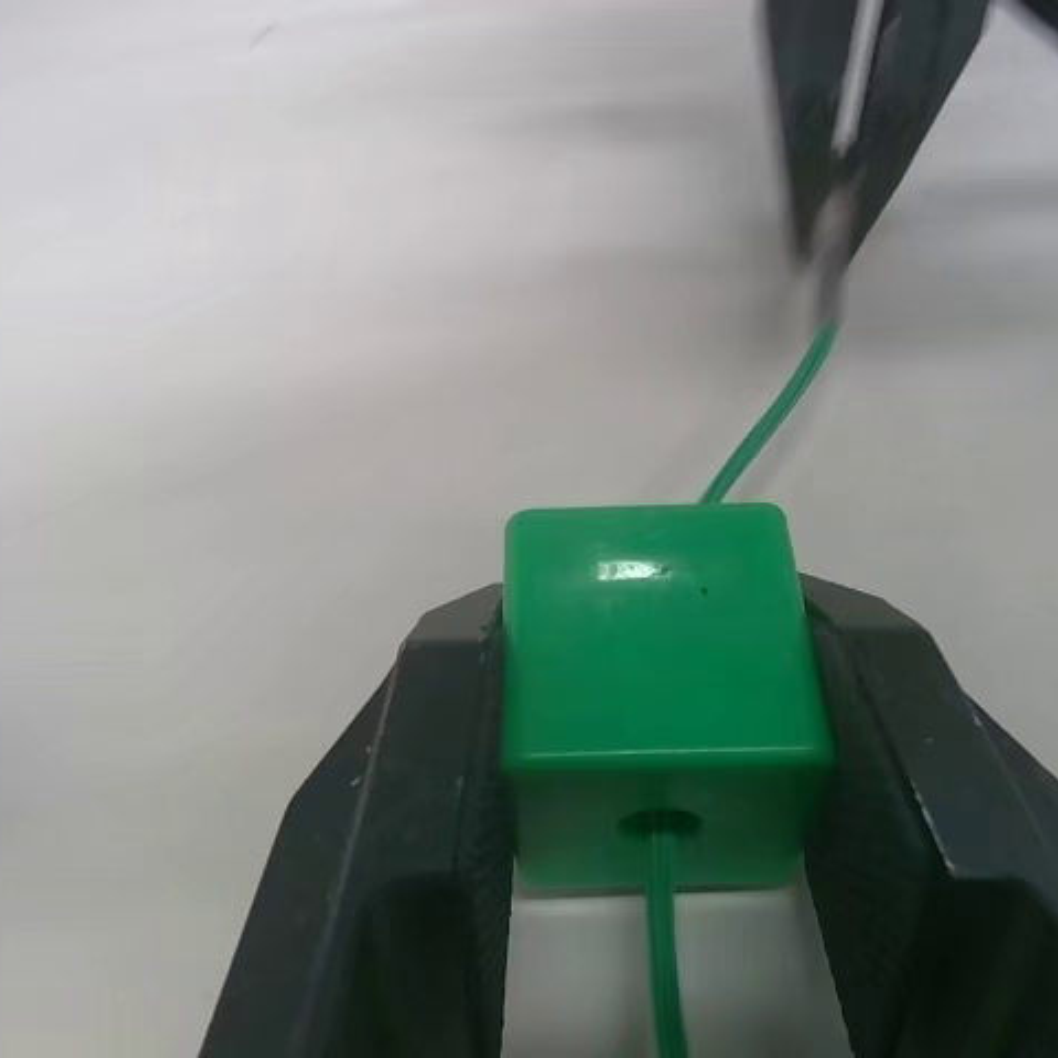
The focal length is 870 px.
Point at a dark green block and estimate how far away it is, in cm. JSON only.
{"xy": [666, 662], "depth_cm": 7.6}
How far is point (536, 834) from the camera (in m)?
0.081
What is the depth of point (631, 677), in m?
0.075
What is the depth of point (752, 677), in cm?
7.5
